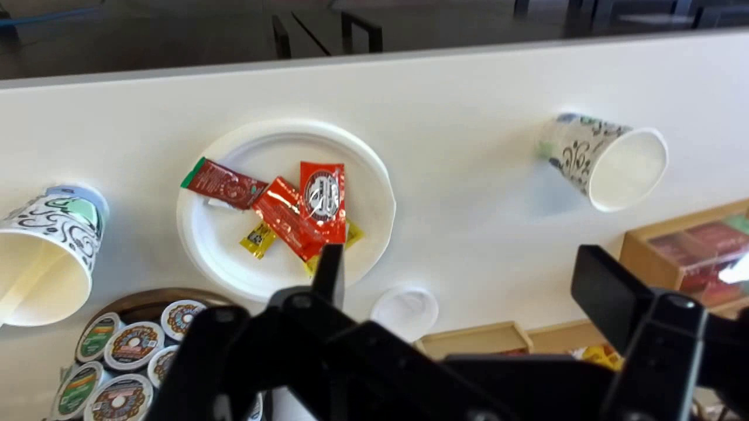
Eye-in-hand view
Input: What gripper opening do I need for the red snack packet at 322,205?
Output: 4.5 centimeters
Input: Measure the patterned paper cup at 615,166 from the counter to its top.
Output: 11.1 centimeters
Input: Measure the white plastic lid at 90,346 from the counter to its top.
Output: 7.2 centimeters
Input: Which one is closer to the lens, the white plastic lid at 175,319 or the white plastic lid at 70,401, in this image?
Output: the white plastic lid at 70,401
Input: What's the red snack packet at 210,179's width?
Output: 3.3 centimeters
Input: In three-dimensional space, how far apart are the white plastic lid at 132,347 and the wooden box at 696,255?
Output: 67.4 centimeters
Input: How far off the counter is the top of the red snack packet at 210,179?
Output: 2.7 centimeters
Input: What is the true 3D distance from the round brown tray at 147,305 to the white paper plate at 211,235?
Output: 10.0 centimeters
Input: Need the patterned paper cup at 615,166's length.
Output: 11.5 centimeters
